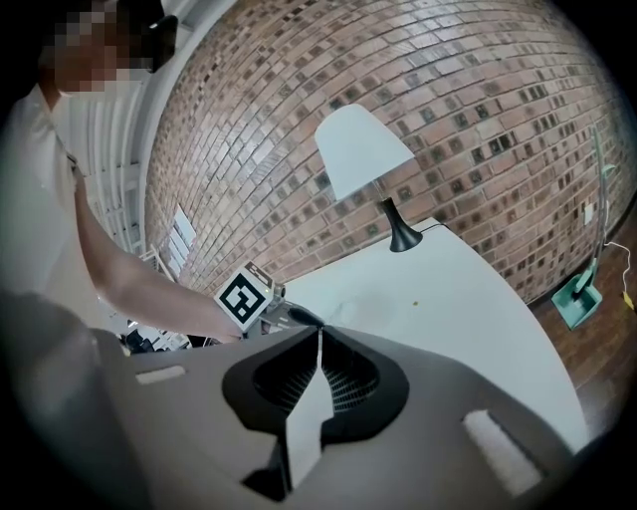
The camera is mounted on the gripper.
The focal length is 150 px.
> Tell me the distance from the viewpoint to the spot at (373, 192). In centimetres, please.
46.2 cm
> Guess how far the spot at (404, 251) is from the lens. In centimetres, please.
35.9 cm
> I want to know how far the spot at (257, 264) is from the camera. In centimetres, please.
80.4 cm
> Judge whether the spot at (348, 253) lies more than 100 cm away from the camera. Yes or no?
No
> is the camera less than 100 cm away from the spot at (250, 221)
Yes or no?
Yes
